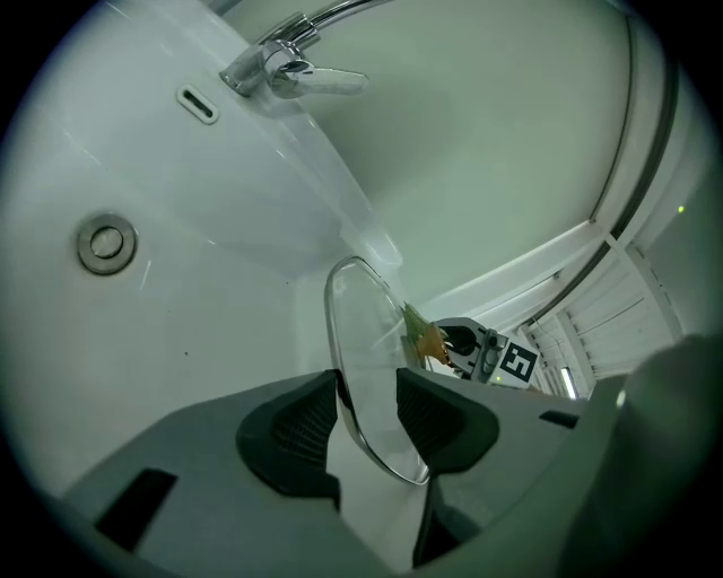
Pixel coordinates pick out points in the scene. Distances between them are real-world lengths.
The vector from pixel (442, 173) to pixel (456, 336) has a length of 49.0 cm.
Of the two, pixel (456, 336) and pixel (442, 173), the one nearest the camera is pixel (456, 336).
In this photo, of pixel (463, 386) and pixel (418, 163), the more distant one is pixel (418, 163).
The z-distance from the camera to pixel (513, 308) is 176.5 cm.
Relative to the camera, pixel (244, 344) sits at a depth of 17.1 cm.
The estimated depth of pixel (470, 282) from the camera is 117.6 cm.
